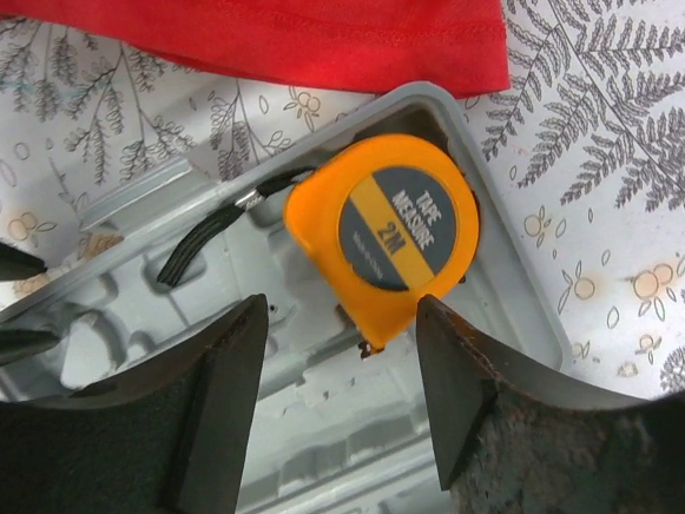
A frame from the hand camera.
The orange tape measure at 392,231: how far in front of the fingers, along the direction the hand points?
0.7 inches
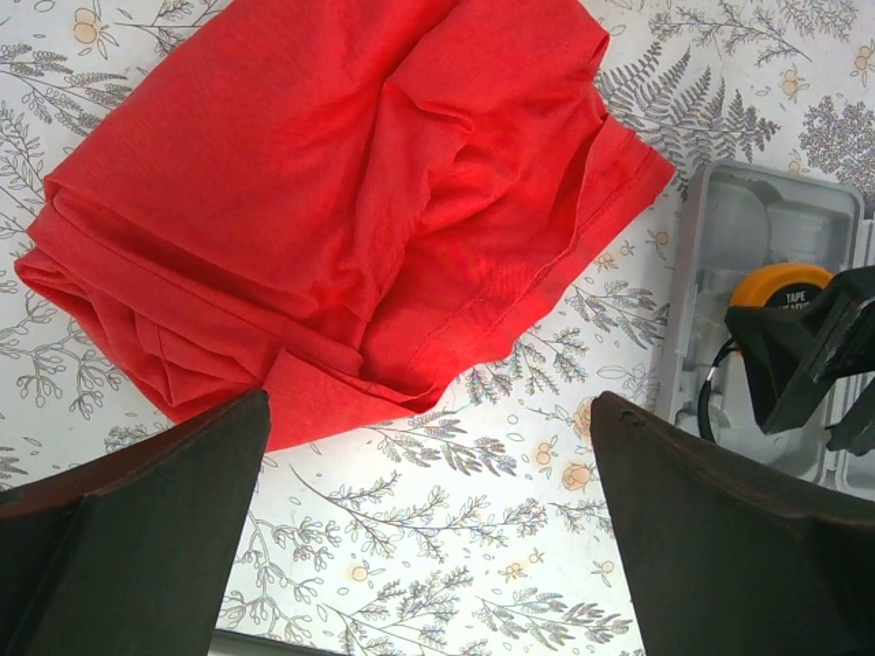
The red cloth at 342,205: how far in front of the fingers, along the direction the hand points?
5.6 inches
